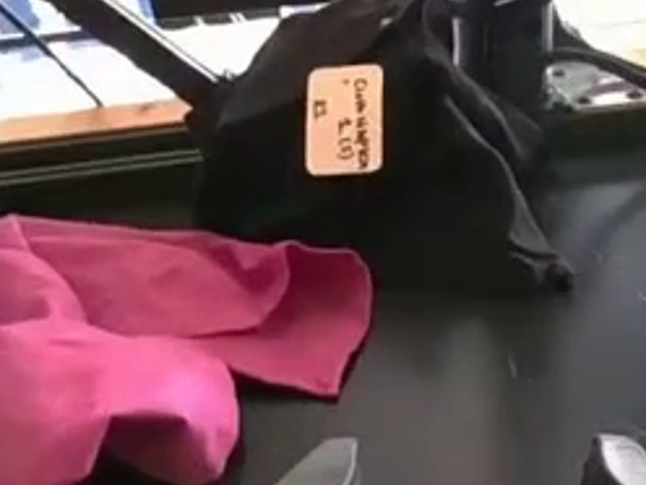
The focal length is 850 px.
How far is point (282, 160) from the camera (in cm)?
39.6
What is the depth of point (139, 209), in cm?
48.2
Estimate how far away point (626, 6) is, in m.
2.628
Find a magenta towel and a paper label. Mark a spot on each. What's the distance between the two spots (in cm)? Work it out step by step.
Magenta towel: at (74, 353), depth ~ 26.7 cm
Paper label: at (345, 118), depth ~ 38.1 cm
Offset in the image plane ~ 12.9 cm
Depth offset = 38.1 - 26.7 = 11.4 cm
Distance = sqrt(offset in the image plane**2 + depth offset**2) = sqrt(12.9**2 + 11.4**2) = 17.2 cm
